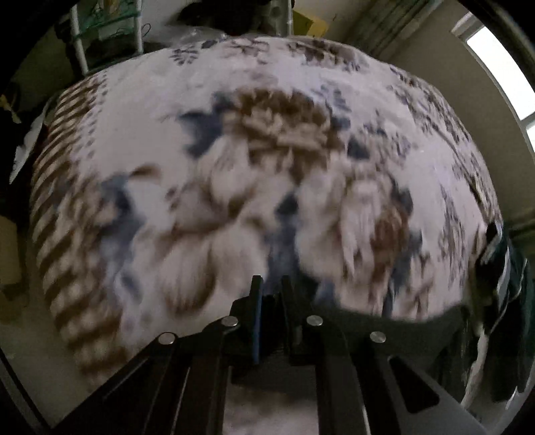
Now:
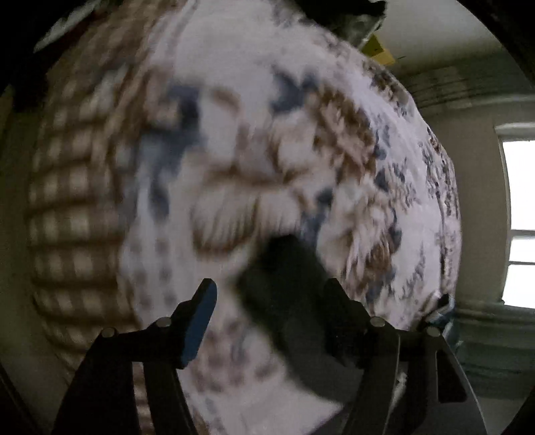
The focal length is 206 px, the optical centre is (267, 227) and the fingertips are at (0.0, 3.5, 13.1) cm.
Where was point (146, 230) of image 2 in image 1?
[131, 310]
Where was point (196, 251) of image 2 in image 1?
[172, 313]
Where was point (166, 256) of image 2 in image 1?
[152, 325]
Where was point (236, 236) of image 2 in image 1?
[200, 288]
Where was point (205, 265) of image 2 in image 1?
[184, 322]
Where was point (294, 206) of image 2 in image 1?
[251, 234]
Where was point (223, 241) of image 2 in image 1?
[190, 297]
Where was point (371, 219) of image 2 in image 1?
[359, 197]
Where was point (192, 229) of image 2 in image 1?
[162, 297]
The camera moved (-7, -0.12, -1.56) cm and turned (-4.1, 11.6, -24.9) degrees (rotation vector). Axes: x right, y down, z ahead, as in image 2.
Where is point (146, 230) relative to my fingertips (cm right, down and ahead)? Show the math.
Same point in image 1: (131, 310)
Lens distortion: too large to triangulate
Depth by eye ≈ 12.1 cm
Right of the camera ≈ -8.1 cm
Down from the camera ≈ 0.2 cm
From the fingertips = (right, down, depth) − fingertips = (-8.1, 0.2, 12.1) − (0.0, 3.5, 13.1) = (-8.1, -3.3, -1.0) cm
Between the fingers? no
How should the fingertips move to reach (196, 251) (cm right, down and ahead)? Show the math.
Same point in image 1: (172, 313)
Lens distortion: too large to triangulate
Depth by eye ≈ 14.0 cm
Right of the camera ≈ -5.1 cm
Down from the camera ≈ 1.7 cm
From the fingertips = (right, down, depth) − fingertips = (-5.1, 1.7, 14.0) − (0.0, 3.5, 13.1) = (-5.1, -1.8, 0.9) cm
Between the fingers? no
